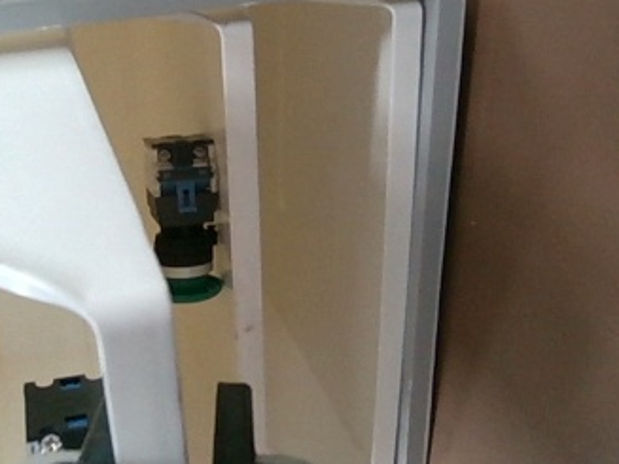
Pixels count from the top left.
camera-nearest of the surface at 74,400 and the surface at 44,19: the surface at 44,19
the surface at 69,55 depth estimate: 231 mm
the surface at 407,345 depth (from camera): 343 mm
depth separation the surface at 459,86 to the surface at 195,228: 49 mm
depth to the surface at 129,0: 231 mm
